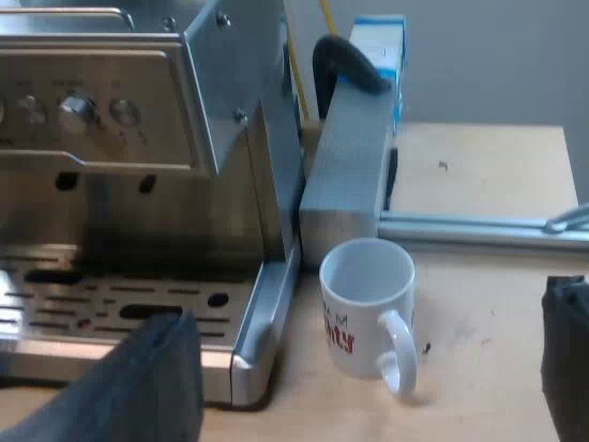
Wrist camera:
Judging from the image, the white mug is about 12.1 centimeters long.
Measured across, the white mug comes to 7.5 centimeters.
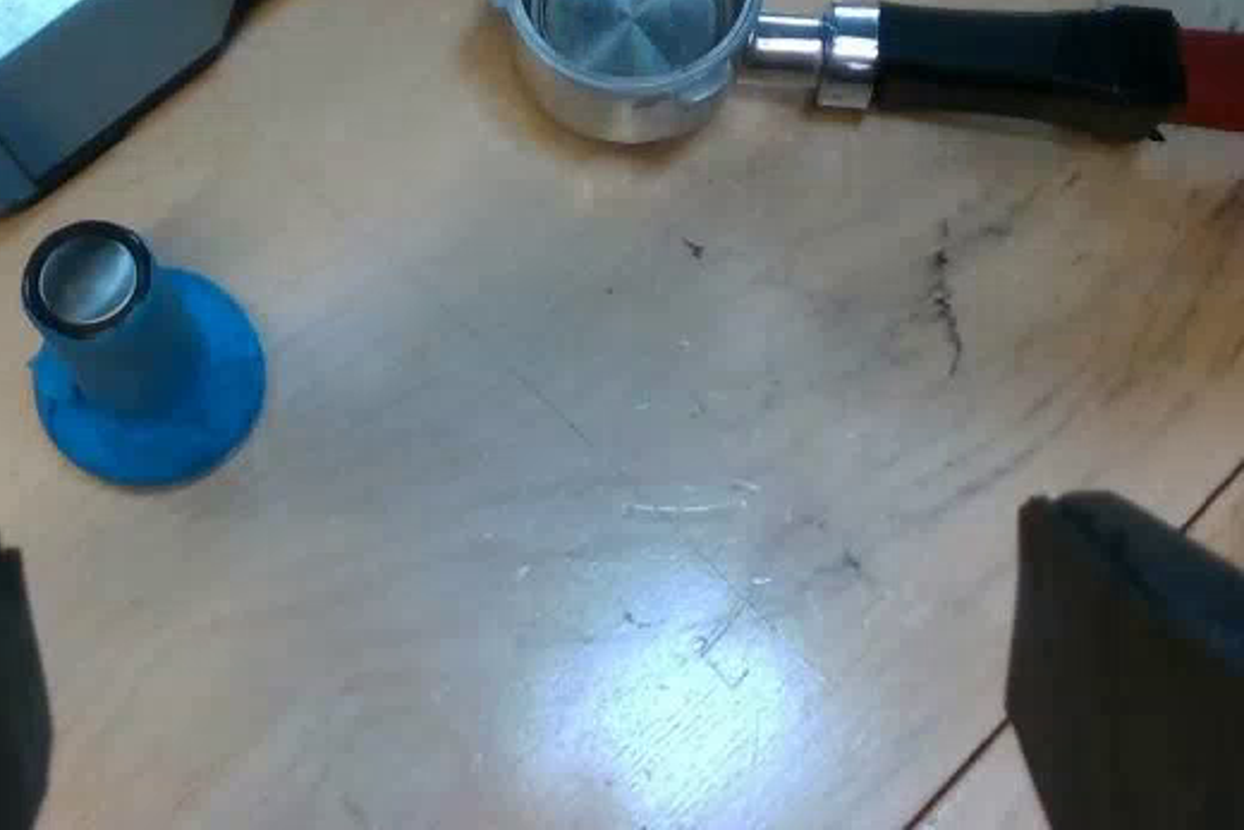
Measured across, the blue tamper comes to 4.9 centimeters.
